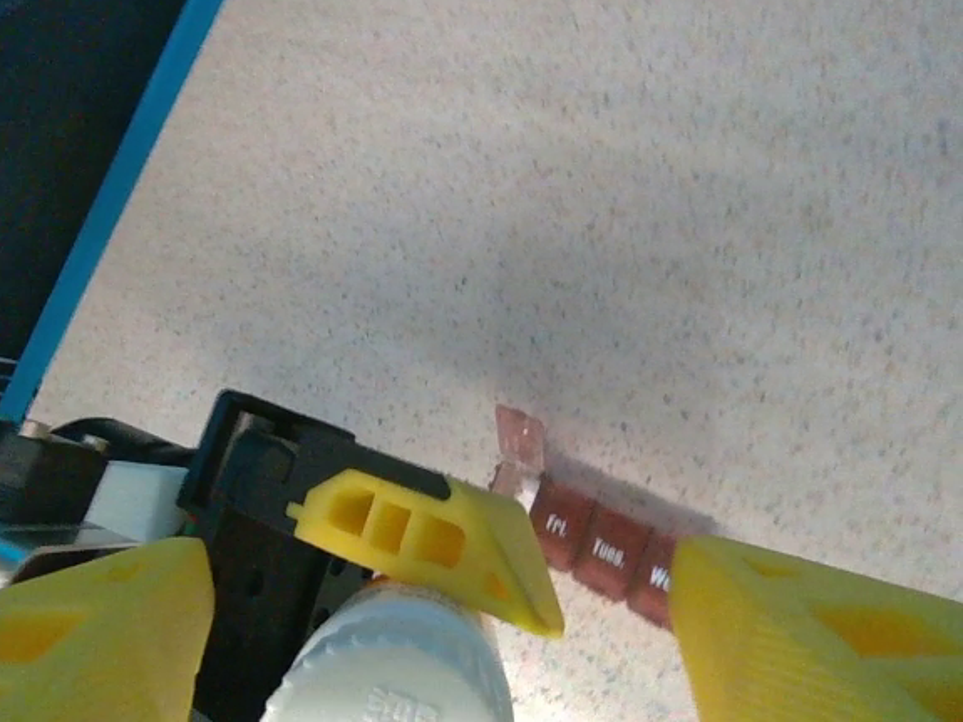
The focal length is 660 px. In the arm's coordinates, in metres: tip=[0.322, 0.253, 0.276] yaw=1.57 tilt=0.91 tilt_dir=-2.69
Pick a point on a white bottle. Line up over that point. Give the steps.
White bottle: pixel (402, 655)
Spot straight below the gripper: (707, 553)
Gap right in the picture ~ -0.012 m
Gap up in the picture ~ -0.013 m
Picture right, in the arm's axes = (cos(yaw), sin(yaw)) = (cos(1.57), sin(1.57)) = (0.001, 1.000)
Picture up, in the arm's axes = (-sin(yaw), cos(yaw)) = (-1.000, 0.001)
Move = gap right * picture right + gap up * picture up = -0.012 * (0.001, 1.000) + (-0.013) * (-1.000, 0.001) = (0.013, -0.012) m
New position = tip + move = (0.322, 0.253) + (0.013, -0.012) = (0.335, 0.241) m
Distance to move = sqrt(0.013**2 + (-0.012)**2) = 0.018 m
Lined up to begin with (within 0.02 m)? 0.018 < 0.02, so yes
